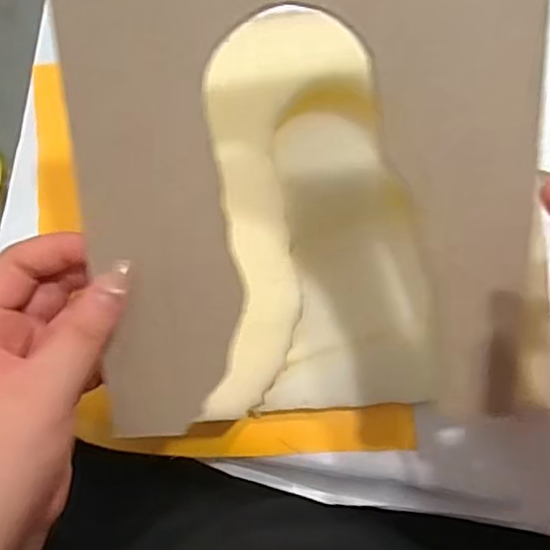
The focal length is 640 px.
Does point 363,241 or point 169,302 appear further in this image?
point 363,241

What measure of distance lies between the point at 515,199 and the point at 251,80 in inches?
5.79

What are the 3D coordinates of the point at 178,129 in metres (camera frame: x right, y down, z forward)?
(-0.041, -0.057, 0.268)

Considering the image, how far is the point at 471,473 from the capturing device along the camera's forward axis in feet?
1.227

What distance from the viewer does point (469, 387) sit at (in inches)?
11.52

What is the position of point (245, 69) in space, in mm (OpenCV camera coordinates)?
(-18, -103, 348)

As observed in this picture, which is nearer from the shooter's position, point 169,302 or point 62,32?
point 62,32

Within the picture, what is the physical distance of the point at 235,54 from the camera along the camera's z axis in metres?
0.345

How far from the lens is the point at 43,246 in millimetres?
273

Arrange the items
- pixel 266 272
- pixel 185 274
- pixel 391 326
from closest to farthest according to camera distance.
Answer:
pixel 185 274 < pixel 266 272 < pixel 391 326

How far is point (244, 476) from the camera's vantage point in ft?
1.330

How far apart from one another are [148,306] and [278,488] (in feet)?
0.598

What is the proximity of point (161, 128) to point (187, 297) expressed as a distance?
7.1 centimetres

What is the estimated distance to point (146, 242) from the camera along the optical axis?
0.905 feet

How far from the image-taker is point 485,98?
0.884 feet

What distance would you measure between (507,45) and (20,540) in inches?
10.86

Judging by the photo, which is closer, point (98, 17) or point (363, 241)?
point (98, 17)

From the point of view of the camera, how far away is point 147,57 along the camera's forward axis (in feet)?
0.853

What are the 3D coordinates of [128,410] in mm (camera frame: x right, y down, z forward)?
(-68, 63, 283)

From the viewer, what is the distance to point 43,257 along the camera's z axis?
0.274 metres

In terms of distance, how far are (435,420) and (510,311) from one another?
10.9 cm

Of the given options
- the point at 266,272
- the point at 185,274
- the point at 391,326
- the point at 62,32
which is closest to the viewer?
the point at 62,32

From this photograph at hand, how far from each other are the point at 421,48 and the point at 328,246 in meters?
0.130
